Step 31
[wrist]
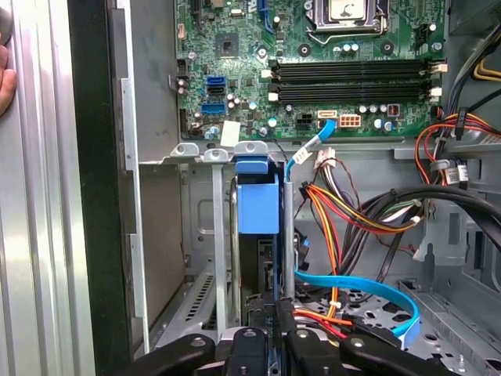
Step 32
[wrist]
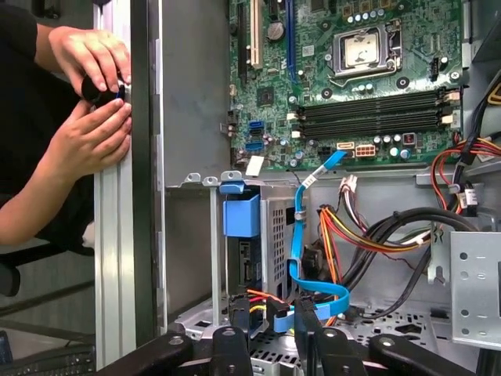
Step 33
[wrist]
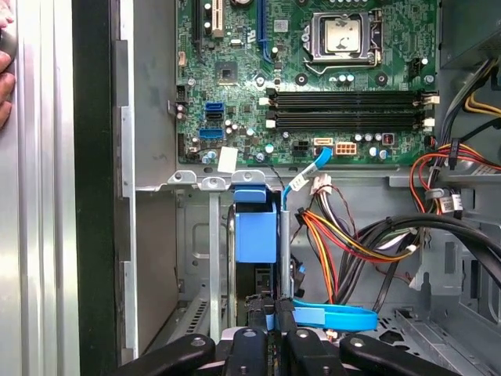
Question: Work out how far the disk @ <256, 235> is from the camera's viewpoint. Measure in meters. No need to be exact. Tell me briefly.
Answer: That's 0.16 m.

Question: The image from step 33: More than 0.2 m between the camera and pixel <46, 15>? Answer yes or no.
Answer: yes

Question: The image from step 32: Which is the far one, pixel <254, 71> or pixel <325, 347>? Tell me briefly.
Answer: Farther: pixel <254, 71>

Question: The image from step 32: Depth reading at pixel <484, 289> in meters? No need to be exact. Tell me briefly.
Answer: Close to 0.16 m.

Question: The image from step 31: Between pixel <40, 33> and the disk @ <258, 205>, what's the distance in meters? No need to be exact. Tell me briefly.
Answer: ~0.32 m

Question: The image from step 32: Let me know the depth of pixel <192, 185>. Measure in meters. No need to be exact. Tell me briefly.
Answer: Its depth is about 0.26 m.

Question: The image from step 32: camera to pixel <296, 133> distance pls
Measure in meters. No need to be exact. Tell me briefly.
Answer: It's 0.33 m away.

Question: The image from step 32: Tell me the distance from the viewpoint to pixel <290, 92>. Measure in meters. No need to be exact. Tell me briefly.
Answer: 0.36 m.

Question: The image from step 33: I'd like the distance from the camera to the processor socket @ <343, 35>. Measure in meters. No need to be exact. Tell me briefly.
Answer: Depth: 0.29 m.

